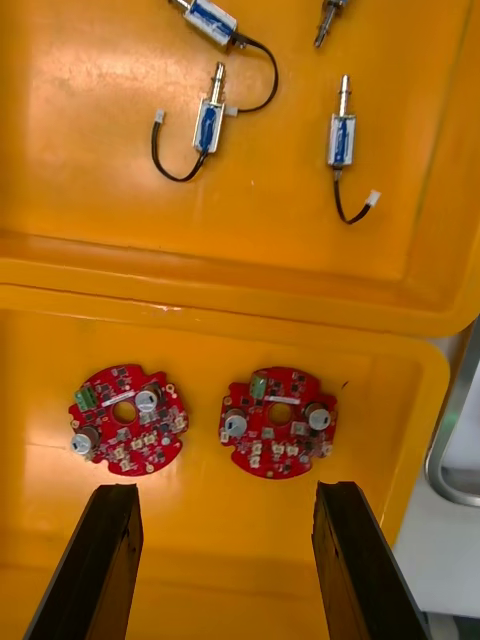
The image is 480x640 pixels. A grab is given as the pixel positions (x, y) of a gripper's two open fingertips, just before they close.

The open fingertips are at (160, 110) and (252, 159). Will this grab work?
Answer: Yes

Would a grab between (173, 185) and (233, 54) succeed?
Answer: No

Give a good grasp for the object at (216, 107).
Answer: [[181, 113], [239, 139]]

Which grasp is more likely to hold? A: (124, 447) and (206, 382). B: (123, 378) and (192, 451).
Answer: B

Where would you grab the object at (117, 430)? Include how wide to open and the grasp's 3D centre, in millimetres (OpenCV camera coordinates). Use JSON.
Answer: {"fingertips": [[144, 365], [183, 462]], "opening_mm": 89, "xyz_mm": [-52, 83, 310]}

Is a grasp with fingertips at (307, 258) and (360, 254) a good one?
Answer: No

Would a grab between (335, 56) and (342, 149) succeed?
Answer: No

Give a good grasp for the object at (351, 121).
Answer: [[307, 155], [364, 153]]

